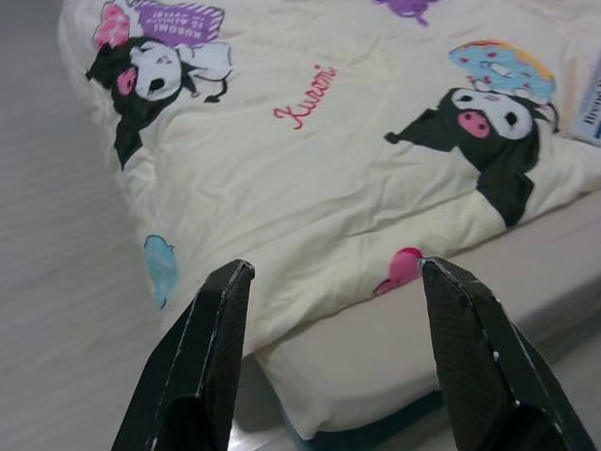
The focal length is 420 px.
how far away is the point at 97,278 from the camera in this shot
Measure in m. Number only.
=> 0.847
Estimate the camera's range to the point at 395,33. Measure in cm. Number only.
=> 60.1
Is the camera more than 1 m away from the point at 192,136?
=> no
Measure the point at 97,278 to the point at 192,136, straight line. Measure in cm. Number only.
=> 50.4
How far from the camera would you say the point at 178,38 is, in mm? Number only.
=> 551
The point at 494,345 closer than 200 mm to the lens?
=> yes
